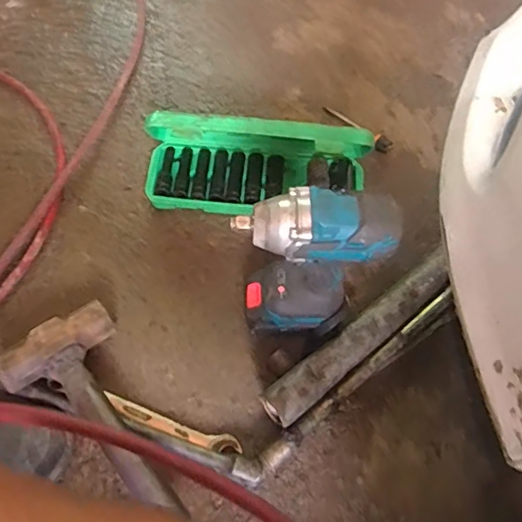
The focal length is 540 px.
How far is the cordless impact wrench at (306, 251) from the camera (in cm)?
56.1
